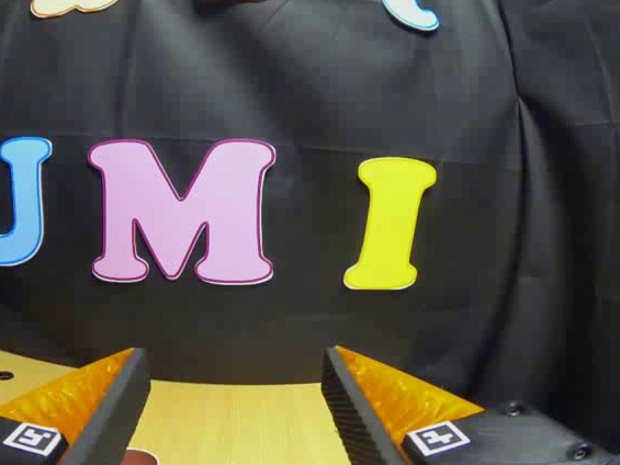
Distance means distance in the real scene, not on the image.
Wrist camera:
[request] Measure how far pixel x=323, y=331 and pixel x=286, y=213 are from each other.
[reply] approximately 26.9 centimetres
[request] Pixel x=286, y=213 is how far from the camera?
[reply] approximately 59.2 centimetres
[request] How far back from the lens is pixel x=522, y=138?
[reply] approximately 66.5 centimetres
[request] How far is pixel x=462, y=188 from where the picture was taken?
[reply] approximately 65.9 centimetres
